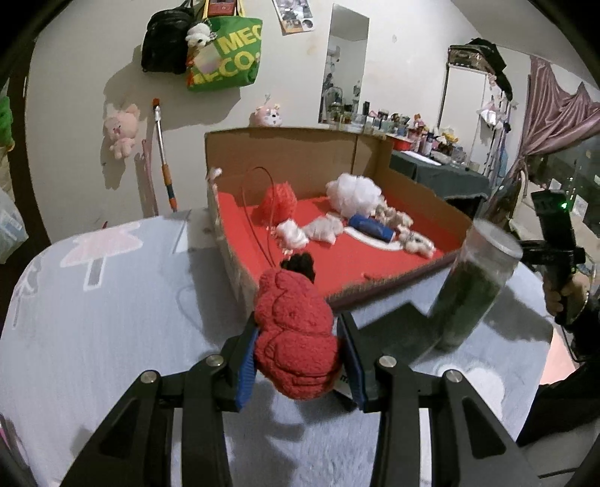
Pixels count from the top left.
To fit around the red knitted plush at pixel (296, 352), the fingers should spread 3.2 centimeters.
